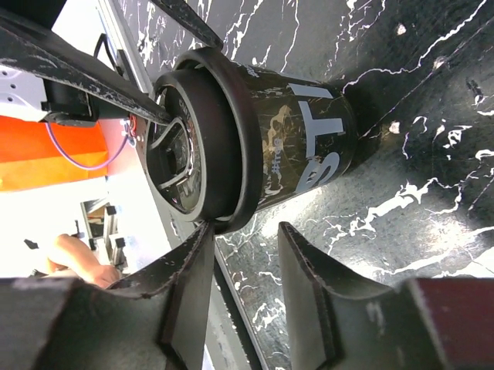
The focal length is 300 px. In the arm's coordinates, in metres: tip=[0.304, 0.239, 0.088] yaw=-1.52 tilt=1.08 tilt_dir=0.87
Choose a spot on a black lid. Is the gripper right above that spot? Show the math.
Black lid: at (194, 157)
Where the gripper would land: (350, 199)
Gap right in the picture: about -0.003 m
Gap up in the picture: about 0.036 m
Picture right, in the arm's axes = (cos(yaw), sin(yaw)) = (cos(-1.52), sin(-1.52)) = (0.051, -0.999)
Picture up, in the arm's axes = (-sin(yaw), cos(yaw)) = (0.999, 0.051)
Move = gap right * picture right + gap up * picture up = -0.003 * (0.051, -0.999) + 0.036 * (0.999, 0.051) = (0.036, 0.005) m
Goal = tip + move = (0.304, 0.239) + (0.036, 0.005) = (0.340, 0.244) m
Distance to move = sqrt(0.036^2 + 0.005^2) = 0.036 m
Lined up (within 0.02 m)? 0.036 >= 0.02, so no
